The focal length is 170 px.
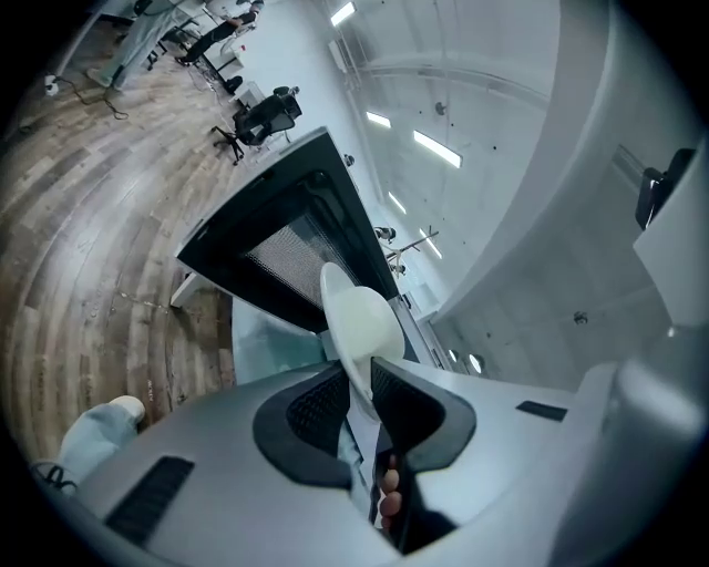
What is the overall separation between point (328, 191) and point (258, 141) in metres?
2.643

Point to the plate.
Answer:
(358, 323)

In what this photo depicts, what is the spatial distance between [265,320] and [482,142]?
11.691ft

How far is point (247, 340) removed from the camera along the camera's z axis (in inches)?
11.35

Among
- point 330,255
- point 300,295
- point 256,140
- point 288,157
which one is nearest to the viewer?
point 288,157

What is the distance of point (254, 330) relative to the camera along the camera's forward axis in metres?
0.292

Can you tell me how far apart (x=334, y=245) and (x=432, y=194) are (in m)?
4.454

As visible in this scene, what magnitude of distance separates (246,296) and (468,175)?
12.512 ft

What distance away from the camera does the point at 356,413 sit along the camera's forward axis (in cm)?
33.3

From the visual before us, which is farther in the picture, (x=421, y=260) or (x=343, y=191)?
(x=421, y=260)

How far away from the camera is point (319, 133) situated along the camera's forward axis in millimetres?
134

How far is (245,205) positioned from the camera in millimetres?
160

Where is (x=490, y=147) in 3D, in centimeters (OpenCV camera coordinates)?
(212.7, -209.4, 182.1)

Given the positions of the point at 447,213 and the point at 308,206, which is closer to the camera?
the point at 308,206

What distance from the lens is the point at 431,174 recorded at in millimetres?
3328

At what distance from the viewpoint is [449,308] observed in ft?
11.936

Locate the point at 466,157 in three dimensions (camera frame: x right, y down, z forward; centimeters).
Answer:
(200.0, -220.4, 231.9)

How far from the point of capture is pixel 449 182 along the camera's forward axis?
3047mm
